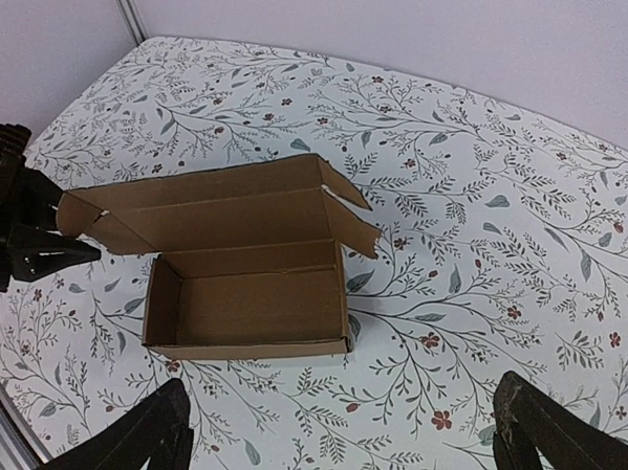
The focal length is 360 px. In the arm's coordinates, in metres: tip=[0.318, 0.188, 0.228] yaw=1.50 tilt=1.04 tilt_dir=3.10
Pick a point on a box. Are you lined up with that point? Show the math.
Box: pixel (247, 281)
Going straight down, the gripper lands at: (357, 421)
Gap right in the image ~ -0.105 m
Gap up in the image ~ 0.138 m
Image right, in the arm's axes = (cos(yaw), sin(yaw)) = (cos(1.50), sin(1.50)) = (0.071, 0.997)
Image up, in the arm's axes = (-sin(yaw), cos(yaw)) = (-0.997, 0.071)
Move = gap right * image right + gap up * image up = -0.105 * (0.071, 0.997) + 0.138 * (-0.997, 0.071) = (-0.145, -0.095) m
Goal = tip + move = (0.318, 0.188) + (-0.145, -0.095) = (0.173, 0.093) m
Length of the move = sqrt((-0.145)**2 + (-0.095)**2) = 0.173 m
Lined up (within 0.02 m)? 0.173 >= 0.02, so no
